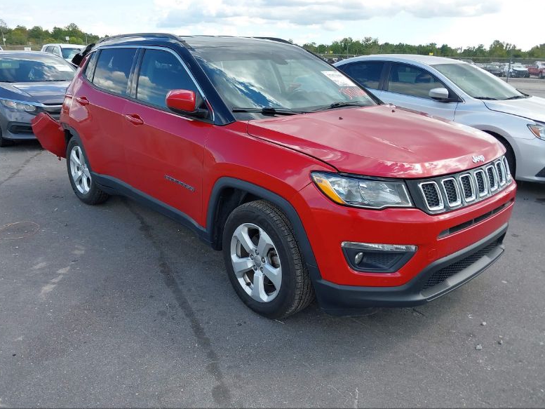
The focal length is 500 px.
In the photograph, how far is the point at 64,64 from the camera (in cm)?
988

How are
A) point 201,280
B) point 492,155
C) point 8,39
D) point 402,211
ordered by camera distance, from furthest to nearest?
point 8,39, point 201,280, point 492,155, point 402,211

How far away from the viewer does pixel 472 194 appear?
3040 mm

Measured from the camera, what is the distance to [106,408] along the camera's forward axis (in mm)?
2548

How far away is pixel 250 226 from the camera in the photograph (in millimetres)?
3279

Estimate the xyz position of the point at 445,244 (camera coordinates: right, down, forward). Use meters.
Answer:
(0.98, 0.23, 2.83)

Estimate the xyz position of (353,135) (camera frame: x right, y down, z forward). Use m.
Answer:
(0.51, -0.44, 3.13)

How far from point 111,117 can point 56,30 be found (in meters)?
61.5

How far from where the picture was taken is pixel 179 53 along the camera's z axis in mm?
3932

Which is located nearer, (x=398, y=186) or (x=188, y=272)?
(x=398, y=186)

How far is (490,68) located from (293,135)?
3244 centimetres

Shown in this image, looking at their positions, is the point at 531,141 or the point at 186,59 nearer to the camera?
the point at 186,59

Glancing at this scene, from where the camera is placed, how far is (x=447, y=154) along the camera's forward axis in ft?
9.87

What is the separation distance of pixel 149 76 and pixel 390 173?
2.49 meters

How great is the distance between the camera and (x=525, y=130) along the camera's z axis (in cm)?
594

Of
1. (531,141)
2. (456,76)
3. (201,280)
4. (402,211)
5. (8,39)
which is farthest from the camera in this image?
(8,39)

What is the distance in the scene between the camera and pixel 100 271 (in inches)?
160

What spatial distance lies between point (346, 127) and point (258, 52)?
1321 mm

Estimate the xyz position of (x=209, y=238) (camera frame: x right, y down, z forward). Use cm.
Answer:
(-47, 25, 366)

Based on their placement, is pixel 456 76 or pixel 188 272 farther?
pixel 456 76

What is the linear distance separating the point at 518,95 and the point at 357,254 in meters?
5.47

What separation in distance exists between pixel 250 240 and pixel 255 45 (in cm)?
197

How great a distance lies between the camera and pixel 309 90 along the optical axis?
4061mm
